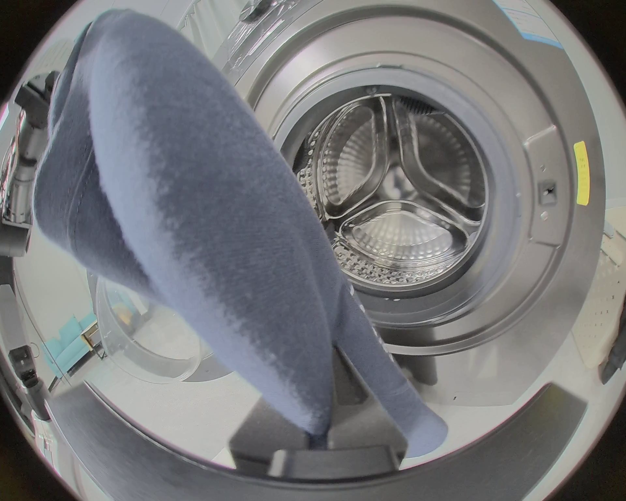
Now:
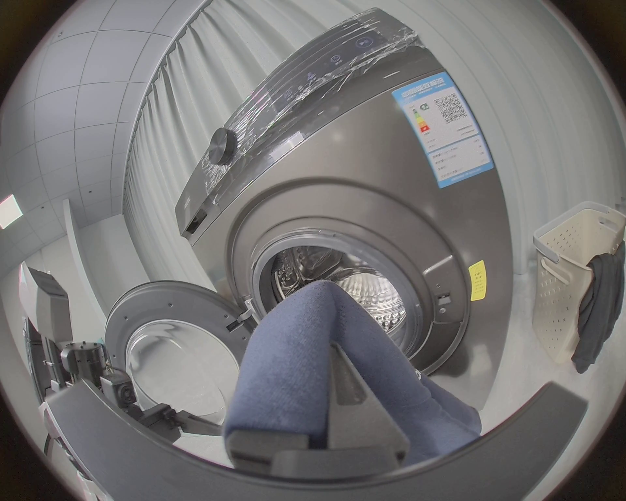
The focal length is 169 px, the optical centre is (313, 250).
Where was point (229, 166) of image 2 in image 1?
[259, 20]
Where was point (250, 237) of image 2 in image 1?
[272, 102]
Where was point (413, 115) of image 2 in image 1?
out of view
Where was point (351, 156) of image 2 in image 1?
out of view
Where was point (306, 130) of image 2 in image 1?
out of view
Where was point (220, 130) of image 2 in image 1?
out of view
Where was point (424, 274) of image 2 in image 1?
[525, 146]
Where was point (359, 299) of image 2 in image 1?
[391, 245]
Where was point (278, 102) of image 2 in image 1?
out of view
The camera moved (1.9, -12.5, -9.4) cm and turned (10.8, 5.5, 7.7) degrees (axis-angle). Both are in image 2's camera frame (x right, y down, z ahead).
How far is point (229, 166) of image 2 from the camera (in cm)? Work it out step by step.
Match in image 1: (259, 20)
Lens distortion: too large to triangulate
Depth ≈ 22.6 cm
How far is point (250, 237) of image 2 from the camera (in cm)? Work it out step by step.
Match in image 1: (272, 102)
Lens distortion: too large to triangulate
Depth ≈ 29.5 cm
